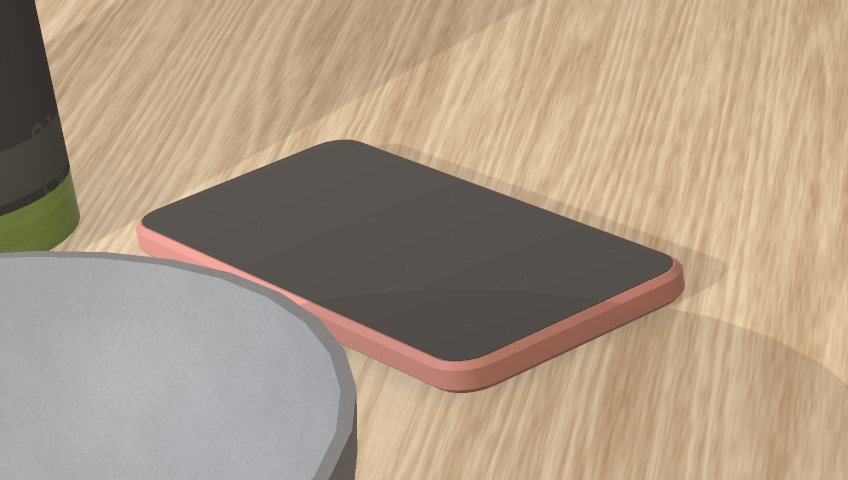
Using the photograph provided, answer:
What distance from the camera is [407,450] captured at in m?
0.68

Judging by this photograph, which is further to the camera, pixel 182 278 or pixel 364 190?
pixel 364 190

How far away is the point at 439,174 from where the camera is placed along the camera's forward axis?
809 mm

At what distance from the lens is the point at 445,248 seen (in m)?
0.76

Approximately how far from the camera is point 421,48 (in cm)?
92.8

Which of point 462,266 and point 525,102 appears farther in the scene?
point 525,102

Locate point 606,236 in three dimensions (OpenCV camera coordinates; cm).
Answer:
(4.5, -0.1, 75.4)

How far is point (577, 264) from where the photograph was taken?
74.0 centimetres

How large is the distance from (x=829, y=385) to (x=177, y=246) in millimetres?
194

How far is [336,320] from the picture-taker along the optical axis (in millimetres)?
735

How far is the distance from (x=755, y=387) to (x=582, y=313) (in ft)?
0.17

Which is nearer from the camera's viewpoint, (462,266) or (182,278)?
(182,278)

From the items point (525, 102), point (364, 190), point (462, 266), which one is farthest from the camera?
point (525, 102)

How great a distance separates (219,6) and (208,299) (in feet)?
1.25

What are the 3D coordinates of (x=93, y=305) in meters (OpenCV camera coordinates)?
(-0.070, 0.014, 0.647)

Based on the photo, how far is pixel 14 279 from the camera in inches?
25.66

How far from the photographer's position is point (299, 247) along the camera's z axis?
0.78 metres

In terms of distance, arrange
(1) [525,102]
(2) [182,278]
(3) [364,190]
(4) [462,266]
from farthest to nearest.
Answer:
(1) [525,102]
(3) [364,190]
(4) [462,266]
(2) [182,278]

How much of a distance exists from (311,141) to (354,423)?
31.8 centimetres

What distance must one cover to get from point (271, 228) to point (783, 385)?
0.17 meters

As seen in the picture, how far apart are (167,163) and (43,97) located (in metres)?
0.06

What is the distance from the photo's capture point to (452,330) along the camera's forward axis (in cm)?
71.6

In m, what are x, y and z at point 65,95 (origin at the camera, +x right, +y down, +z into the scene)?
(-0.110, -0.044, 0.939)
